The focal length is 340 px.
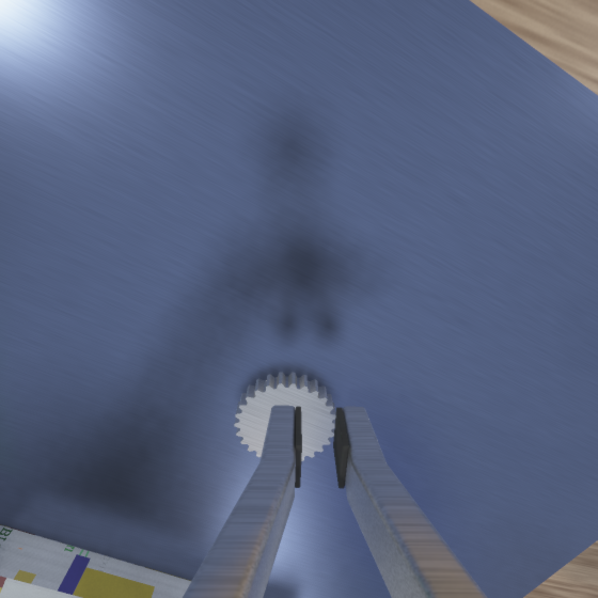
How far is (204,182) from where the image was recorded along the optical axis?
0.123 m

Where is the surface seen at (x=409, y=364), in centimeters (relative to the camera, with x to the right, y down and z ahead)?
(5.0, 3.0, 15.5)

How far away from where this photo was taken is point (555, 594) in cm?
23.0

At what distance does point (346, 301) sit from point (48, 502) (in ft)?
0.634

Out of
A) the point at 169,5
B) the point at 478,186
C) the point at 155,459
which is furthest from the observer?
the point at 155,459

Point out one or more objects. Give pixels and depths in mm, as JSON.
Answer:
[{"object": "gear", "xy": [286, 394], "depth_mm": 150}]

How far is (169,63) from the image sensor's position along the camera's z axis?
0.109 m

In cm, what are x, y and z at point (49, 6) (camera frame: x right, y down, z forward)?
(-7.4, -8.7, 10.3)

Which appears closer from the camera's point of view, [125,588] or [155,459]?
[155,459]

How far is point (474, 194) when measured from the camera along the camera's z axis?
4.98 inches

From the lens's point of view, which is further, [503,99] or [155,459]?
[155,459]

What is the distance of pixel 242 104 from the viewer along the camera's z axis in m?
0.114

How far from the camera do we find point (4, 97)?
11.2 centimetres

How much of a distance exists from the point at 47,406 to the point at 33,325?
4.3 centimetres

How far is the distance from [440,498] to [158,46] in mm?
239

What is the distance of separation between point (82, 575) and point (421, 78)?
28.6cm

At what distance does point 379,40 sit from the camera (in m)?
0.107

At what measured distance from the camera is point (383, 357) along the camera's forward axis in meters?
0.153
